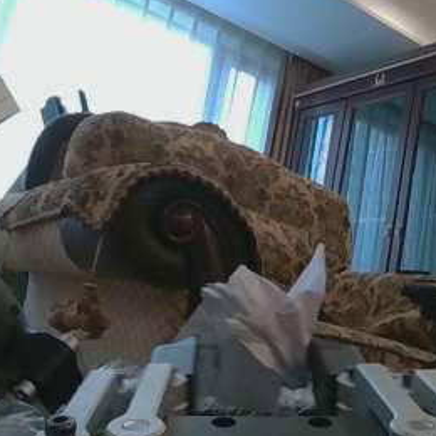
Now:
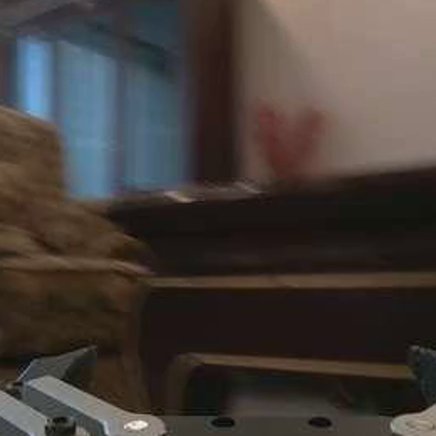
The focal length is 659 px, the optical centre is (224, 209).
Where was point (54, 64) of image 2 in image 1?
[343, 140]
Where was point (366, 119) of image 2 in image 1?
out of view
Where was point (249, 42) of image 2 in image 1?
out of view
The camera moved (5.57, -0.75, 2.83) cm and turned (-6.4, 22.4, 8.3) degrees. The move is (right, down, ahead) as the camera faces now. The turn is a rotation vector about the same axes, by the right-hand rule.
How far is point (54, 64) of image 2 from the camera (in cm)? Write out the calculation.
Match in image 1: (343, 140)
Lens distortion: small
Corrected for the turn = (343, 140) rotated by (6.4, -22.4, -8.3) degrees = (65, 65)
Parallax in x = 65 - 54 = 11 px
Pixels from centre = 65 - 224 = -159 px
Depth = (focal length * move right - pixels from centre * move ahead) / parallax = (659 * 5.57 - (-159) * 2.83) / 11 = (3670.63 - (-449.97)) / 11 = 4120.6 / 11 = 374.6 cm
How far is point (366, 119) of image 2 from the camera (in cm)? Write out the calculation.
Match in image 1: out of view, so can't triangulate
Estimated depth ~ 302.3 cm
